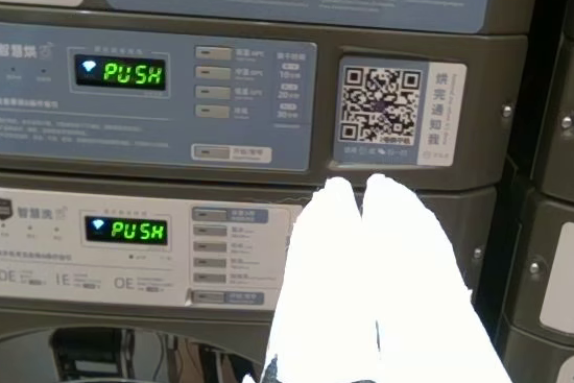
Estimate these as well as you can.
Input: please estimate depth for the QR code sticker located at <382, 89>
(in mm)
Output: around 542 mm
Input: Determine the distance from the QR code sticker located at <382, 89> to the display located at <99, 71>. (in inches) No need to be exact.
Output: around 9 in
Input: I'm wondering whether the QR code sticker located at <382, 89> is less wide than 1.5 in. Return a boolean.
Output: false
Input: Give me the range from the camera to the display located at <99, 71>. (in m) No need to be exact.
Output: around 0.53 m
